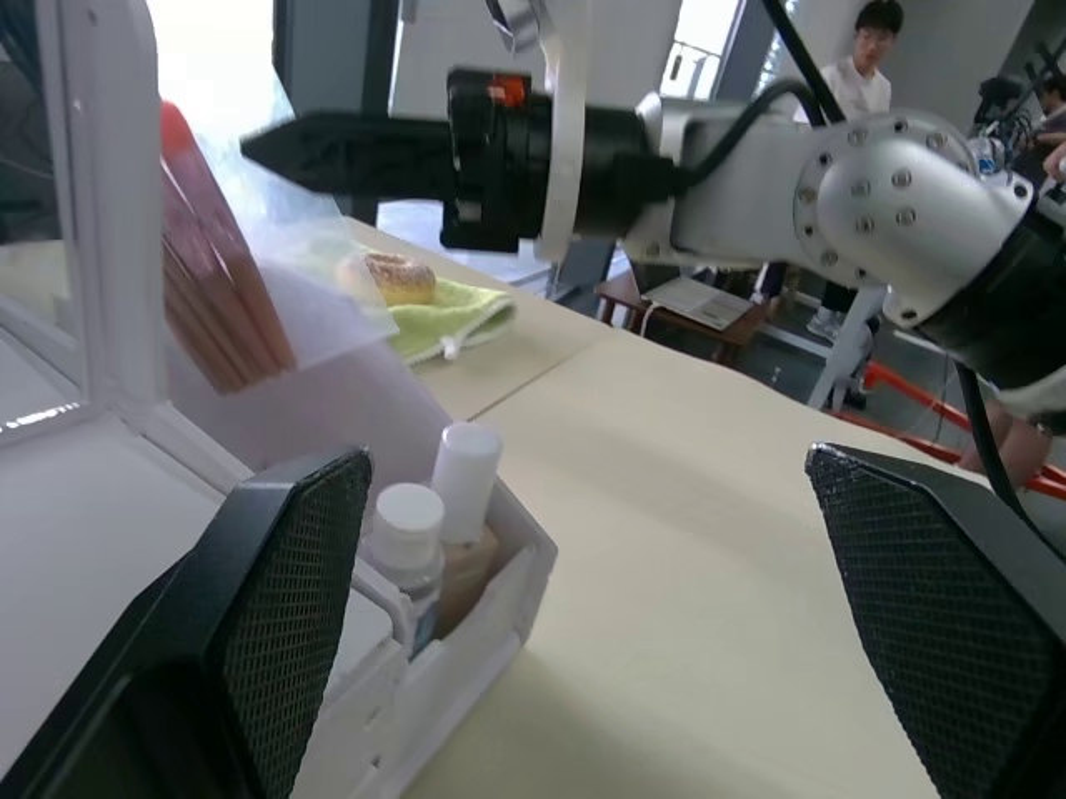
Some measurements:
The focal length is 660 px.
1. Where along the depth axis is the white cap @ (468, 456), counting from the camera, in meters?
Somewhere near 0.242 m.
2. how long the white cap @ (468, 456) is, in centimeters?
Roughly 4.7 cm at its longest.
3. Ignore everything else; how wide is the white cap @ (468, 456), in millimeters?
23 mm wide.
